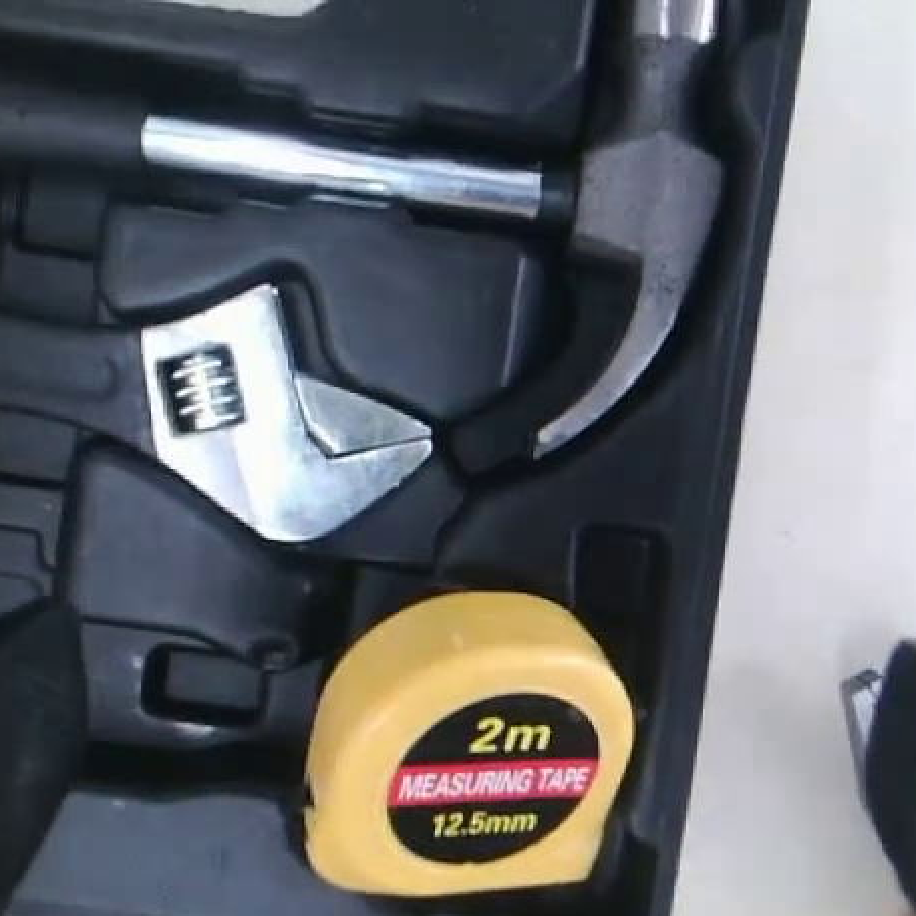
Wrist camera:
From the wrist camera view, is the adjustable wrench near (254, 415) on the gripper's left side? yes
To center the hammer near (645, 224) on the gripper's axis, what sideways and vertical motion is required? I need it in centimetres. right: 3.6cm; up: 4.6cm
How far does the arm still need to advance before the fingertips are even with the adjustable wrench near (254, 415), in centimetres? 8.4cm
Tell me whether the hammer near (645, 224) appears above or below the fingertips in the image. above
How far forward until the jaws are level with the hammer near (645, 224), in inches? 3.8in
